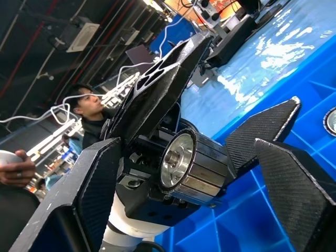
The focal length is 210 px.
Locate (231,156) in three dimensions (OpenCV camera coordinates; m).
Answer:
(0.040, 0.018, 0.126)

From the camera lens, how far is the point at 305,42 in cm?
38.8

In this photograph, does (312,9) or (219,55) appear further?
(219,55)

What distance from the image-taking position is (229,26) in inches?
38.63

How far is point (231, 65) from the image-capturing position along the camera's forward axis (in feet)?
2.204

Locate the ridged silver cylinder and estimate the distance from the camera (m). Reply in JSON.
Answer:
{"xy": [189, 165], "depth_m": 0.100}

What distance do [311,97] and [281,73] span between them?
0.161 m

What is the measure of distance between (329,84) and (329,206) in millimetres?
227

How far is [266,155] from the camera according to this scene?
3.70 inches

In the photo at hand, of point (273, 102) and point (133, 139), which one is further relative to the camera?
point (273, 102)

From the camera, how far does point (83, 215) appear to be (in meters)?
0.061

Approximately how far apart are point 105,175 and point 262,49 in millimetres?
587

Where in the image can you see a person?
(86, 113)

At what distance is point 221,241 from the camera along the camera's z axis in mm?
193

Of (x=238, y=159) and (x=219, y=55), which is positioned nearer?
(x=238, y=159)

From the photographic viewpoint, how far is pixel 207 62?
765 millimetres

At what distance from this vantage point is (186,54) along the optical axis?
8.4cm

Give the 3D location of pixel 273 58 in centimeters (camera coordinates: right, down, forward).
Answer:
(23.9, -15.1, 45.1)
